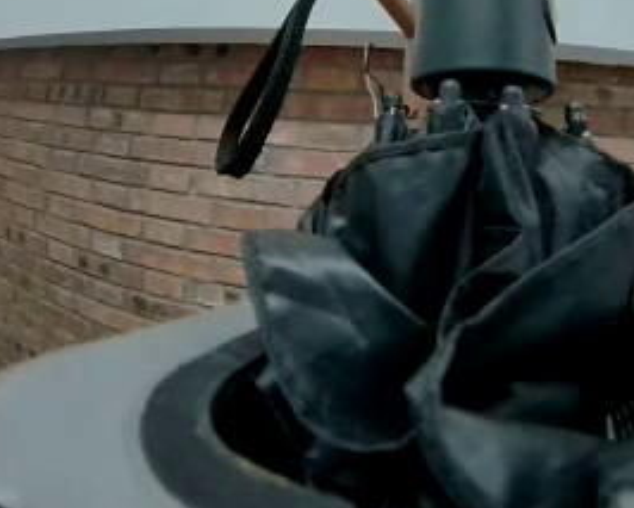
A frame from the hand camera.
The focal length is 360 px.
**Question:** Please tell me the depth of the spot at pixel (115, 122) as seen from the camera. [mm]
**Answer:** 847 mm

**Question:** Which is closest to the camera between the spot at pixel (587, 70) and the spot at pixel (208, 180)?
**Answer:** the spot at pixel (587, 70)

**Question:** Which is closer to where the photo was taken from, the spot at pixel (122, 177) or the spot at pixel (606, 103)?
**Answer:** the spot at pixel (606, 103)

